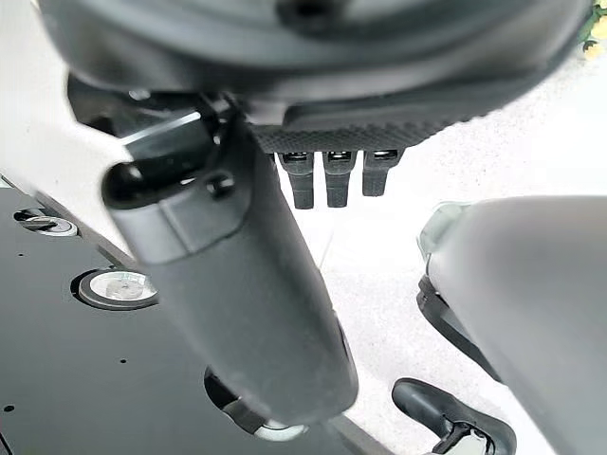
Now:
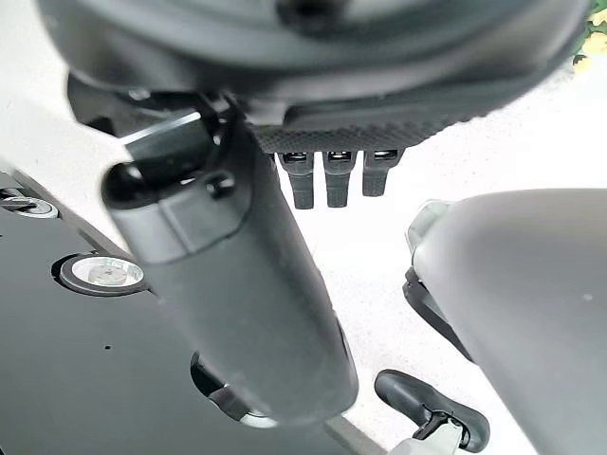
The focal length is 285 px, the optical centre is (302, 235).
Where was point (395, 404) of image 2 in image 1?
[415, 414]
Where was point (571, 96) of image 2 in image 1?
[583, 85]
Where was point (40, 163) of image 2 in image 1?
[59, 183]
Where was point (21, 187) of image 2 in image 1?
[42, 207]
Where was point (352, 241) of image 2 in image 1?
[361, 246]
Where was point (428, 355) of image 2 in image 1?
[446, 363]
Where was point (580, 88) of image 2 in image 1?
[592, 76]
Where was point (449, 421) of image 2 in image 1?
[471, 432]
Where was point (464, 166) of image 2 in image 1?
[473, 164]
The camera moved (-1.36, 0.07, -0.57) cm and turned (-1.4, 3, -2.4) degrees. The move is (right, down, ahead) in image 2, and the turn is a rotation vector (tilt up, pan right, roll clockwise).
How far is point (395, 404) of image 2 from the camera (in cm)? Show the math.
Same point in image 1: (415, 414)
Lens distortion: small
With the camera's turn undone = (415, 414) rotated by (1.4, -3, 2.4) degrees = (389, 405)
Shift in x = 389 − 395 = -6 px, too small to triangulate
Depth ≈ 51.0 cm
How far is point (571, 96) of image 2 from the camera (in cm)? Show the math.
Same point in image 1: (583, 85)
Lens distortion: small
With the camera's turn undone = (583, 85) rotated by (1.4, -3, 2.4) degrees = (564, 95)
Shift in x = 564 − 571 = -7 px, too small to triangulate
Depth ≈ 39.6 cm
